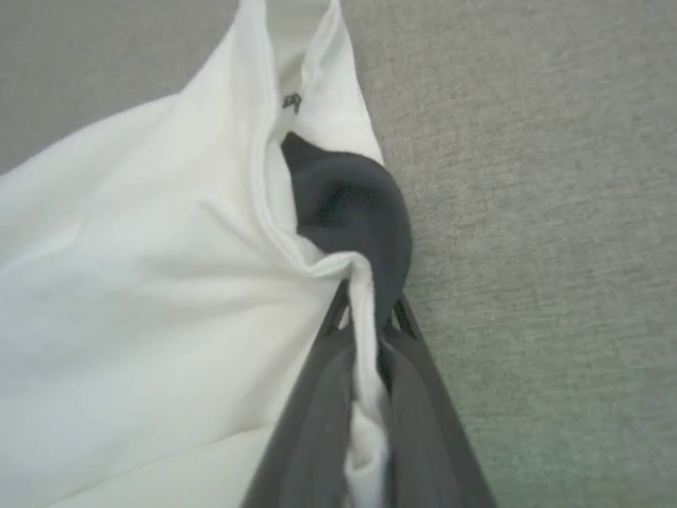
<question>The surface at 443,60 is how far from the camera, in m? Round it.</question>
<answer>0.12m</answer>
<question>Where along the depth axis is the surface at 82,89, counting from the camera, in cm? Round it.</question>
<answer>18cm</answer>
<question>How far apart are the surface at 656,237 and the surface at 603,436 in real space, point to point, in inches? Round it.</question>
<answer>2in</answer>
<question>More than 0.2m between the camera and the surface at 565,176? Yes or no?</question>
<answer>no</answer>
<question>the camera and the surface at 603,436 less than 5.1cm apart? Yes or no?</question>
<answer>no</answer>
